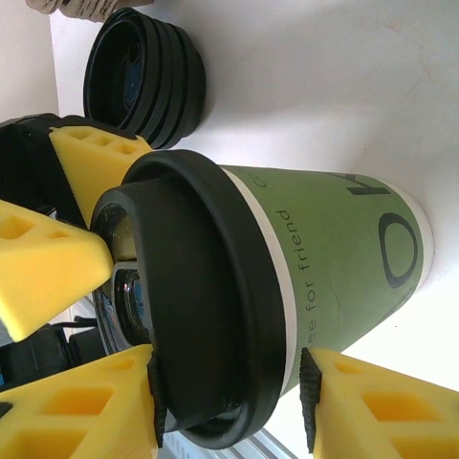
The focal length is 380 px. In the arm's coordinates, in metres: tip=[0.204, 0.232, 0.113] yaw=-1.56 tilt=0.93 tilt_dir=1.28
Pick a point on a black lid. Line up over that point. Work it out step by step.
Black lid: pixel (206, 306)
Going straight down, the gripper lands at: (237, 363)
Offset right in the picture ≈ -0.002 m
Offset up in the picture ≈ 0.017 m
Picture right, in the arm's axes = (cos(yaw), sin(yaw)) = (cos(-1.56), sin(-1.56)) = (0.011, -1.000)
Picture up, in the arm's axes = (-sin(yaw), cos(yaw)) = (1.000, 0.011)
Move = offset right × picture right + offset up × picture up = -0.002 × (0.011, -1.000) + 0.017 × (1.000, 0.011) = (0.017, 0.002) m
Target = tip + move = (0.204, 0.232) + (0.017, 0.002) = (0.221, 0.234) m
Distance to move = √(0.017² + 0.002²) = 0.017 m
Lined up before moving (within 0.02 m)? 0.017 < 0.02, so yes
